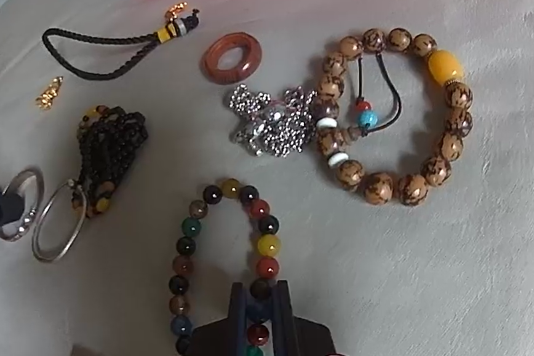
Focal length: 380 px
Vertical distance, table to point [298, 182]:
0 mm
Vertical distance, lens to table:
126 mm
